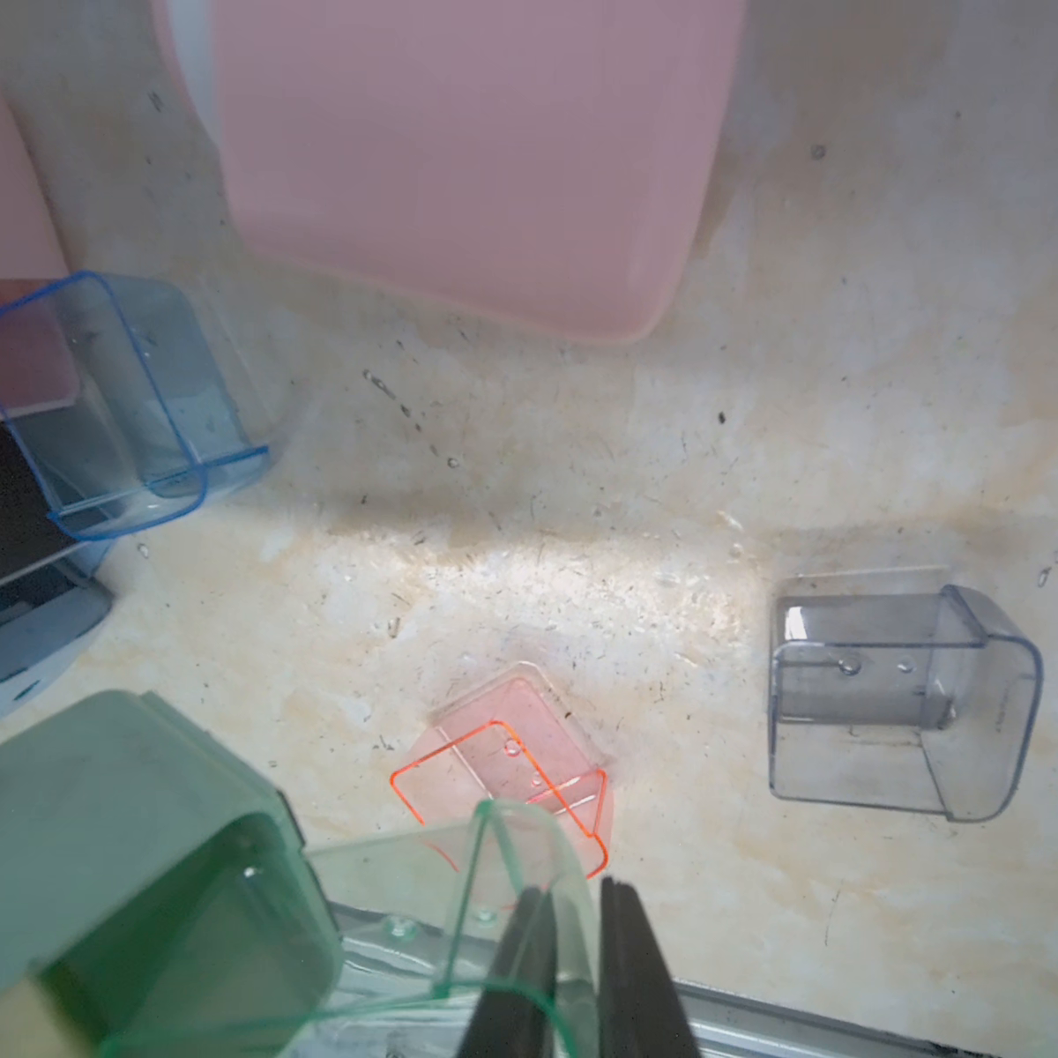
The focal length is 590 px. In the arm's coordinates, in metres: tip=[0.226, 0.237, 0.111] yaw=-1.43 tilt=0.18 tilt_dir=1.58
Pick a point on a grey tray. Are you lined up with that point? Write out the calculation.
Grey tray: pixel (901, 705)
Spot straight below the gripper: (640, 596)
Offset right in the picture ≈ 0.082 m
Offset up in the picture ≈ -0.029 m
Picture right, in the arm's axes = (cos(yaw), sin(yaw)) = (cos(-1.43), sin(-1.43)) = (0.140, -0.990)
Picture up, in the arm's axes = (-sin(yaw), cos(yaw)) = (0.990, 0.140)
Move = offset right × picture right + offset up × picture up = 0.082 × (0.140, -0.990) + (-0.029) × (0.990, 0.140) = (-0.017, -0.085) m
Goal = tip + move = (0.226, 0.237) + (-0.017, -0.085) = (0.209, 0.152) m
Distance to move = √((-0.017)² + (-0.085)²) = 0.087 m
Lined up (within 0.02 m)? 0.087 ≥ 0.02, so no
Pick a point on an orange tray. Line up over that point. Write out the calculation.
Orange tray: pixel (506, 778)
Spot straight below the gripper: (640, 596)
Offset right in the picture ≈ -0.047 m
Offset up in the picture ≈ -0.076 m
Picture right, in the arm's axes = (cos(yaw), sin(yaw)) = (cos(-1.43), sin(-1.43)) = (0.140, -0.990)
Picture up, in the arm's axes = (-sin(yaw), cos(yaw)) = (0.990, 0.140)
Move = offset right × picture right + offset up × picture up = -0.047 × (0.140, -0.990) + (-0.076) × (0.990, 0.140) = (-0.082, 0.036) m
Goal = tip + move = (0.226, 0.237) + (-0.082, 0.036) = (0.144, 0.273) m
Distance to move = √((-0.082)² + 0.036²) = 0.090 m
Lined up to begin with (within 0.02 m)? 0.090 ≥ 0.02, so no
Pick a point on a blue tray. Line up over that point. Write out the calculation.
Blue tray: pixel (111, 401)
Spot straight below the gripper: (640, 596)
Offset right in the picture ≈ -0.160 m
Offset up in the picture ≈ 0.051 m
Picture right, in the arm's axes = (cos(yaw), sin(yaw)) = (cos(-1.43), sin(-1.43)) = (0.140, -0.990)
Picture up, in the arm's axes = (-sin(yaw), cos(yaw)) = (0.990, 0.140)
Move = offset right × picture right + offset up × picture up = -0.160 × (0.140, -0.990) + 0.051 × (0.990, 0.140) = (0.028, 0.166) m
Goal = tip + move = (0.226, 0.237) + (0.028, 0.166) = (0.254, 0.403) m
Distance to move = √(0.028² + 0.166²) = 0.168 m
Lined up to begin with (within 0.02 m)? 0.168 ≥ 0.02, so no
